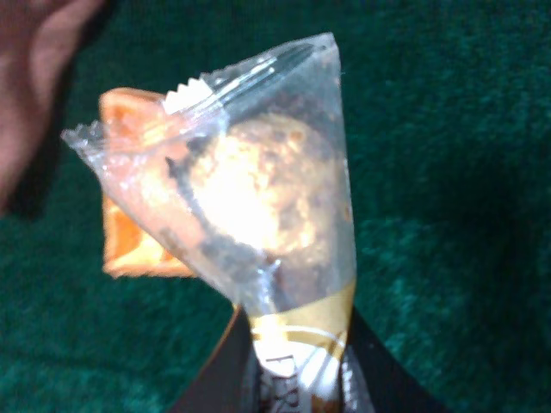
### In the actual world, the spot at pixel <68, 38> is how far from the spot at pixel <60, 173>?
6.5 cm

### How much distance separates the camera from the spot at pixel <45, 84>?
25.2 cm

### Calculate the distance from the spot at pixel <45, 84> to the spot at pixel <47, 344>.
13.1 cm

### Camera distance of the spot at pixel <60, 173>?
26.3 cm

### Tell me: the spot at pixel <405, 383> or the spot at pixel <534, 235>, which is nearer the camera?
the spot at pixel <405, 383>

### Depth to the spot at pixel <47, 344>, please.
27.2 cm

